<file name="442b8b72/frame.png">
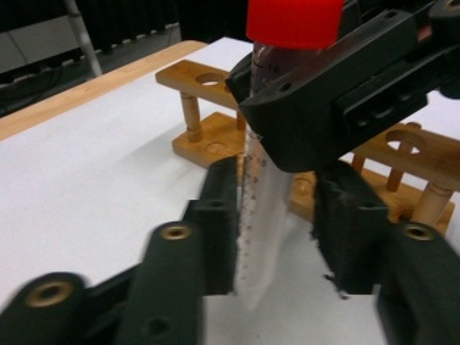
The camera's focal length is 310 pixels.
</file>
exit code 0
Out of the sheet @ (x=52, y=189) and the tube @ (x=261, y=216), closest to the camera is the tube.
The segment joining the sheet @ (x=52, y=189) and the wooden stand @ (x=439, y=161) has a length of 30.5 cm.
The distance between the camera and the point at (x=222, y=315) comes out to 19.5 cm.
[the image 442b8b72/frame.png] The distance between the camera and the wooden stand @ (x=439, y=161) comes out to 15.9 cm.
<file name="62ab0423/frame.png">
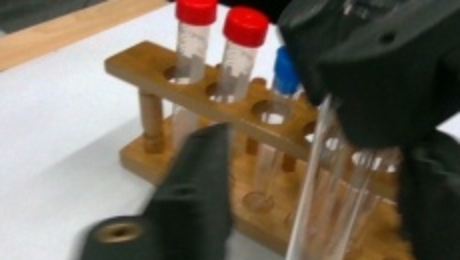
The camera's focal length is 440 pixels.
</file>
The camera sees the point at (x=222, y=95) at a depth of 23.5 cm.
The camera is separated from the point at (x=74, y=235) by 26.9 cm.
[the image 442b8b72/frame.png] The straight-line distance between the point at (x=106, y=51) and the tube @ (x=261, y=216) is 239.1 cm.
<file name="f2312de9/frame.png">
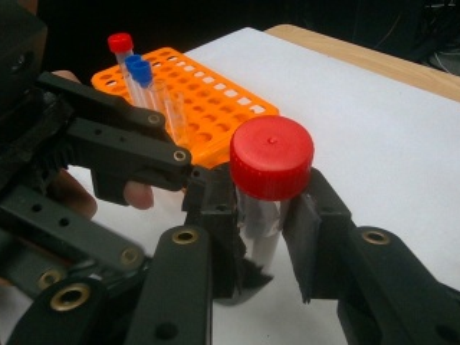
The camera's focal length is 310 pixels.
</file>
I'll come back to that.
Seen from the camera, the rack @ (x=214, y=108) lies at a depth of 33.3 cm.
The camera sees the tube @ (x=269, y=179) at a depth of 7.6 cm.
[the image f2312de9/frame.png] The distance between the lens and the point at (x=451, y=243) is 24.2 cm.
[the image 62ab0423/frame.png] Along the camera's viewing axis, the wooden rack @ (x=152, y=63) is 26.4 cm out.
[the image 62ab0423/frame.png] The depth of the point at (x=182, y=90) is 24.3 cm.
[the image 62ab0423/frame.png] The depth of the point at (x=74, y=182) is 30.4 cm.
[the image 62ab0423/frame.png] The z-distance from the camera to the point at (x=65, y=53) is 44.0 cm.
